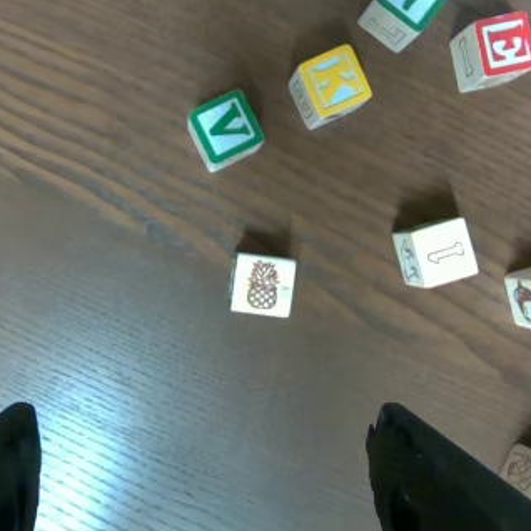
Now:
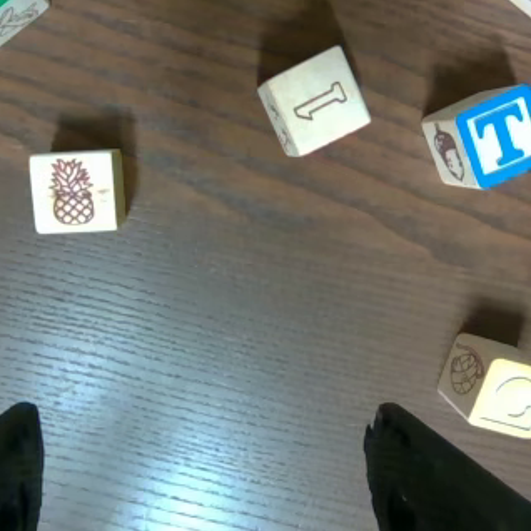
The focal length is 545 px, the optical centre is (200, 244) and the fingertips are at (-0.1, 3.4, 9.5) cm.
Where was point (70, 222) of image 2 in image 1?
[257, 306]
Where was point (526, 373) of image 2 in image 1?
out of view
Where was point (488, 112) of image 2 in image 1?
out of view
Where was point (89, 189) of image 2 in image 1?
[276, 285]
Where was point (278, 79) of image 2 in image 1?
[418, 232]
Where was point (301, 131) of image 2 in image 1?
[429, 270]
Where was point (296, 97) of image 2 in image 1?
[429, 247]
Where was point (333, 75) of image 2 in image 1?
[456, 237]
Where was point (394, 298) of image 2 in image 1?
[469, 406]
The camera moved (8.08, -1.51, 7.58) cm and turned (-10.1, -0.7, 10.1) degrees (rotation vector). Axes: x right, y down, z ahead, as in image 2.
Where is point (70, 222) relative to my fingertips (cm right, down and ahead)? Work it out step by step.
In image 1: (257, 306)
Lens distortion: small
Corrected for the turn = (257, 306) rotated by (10.1, 0.7, -10.1) degrees = (265, 199)
Shift in x = 265 − 70 = 195 px
Pixels from centre = 265 − 200 = 65 px
Depth = (focal length × move right − pixels from centre × move ahead) / shift = (545 × 8.08 − 65 × 7.58) / 195 = (4403.6 − 492.7) / 195 = 3910.9 / 195 = 20.1 cm
Right of the camera = (x − centre x) × depth / focal length = (70 − 200) × 20.1 / 545 = -4.8 cm
Down from the camera = (y − centre y) × depth / focal length = (222 − 244) × 20.1 / 545 = -0.8 cm
Offset = (right, down, depth) − fingertips = (-4.8, -0.8, 20.1) − (-0.1, 3.4, 9.5) = (-4.7, -4.2, 10.6) cm
Between the fingers? no
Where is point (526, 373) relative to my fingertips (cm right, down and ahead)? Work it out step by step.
In image 1: out of view, so can't triangulate
Estimated depth ≈ 21.7 cm
Right of the camera ≈ 13.2 cm
Down from the camera ≈ 5.2 cm
Offset = (right, down, depth) − fingertips = (13.2, 5.2, 21.7) − (-0.1, 3.4, 9.5) = (13.3, 1.8, 12.2) cm
Between the fingers? no
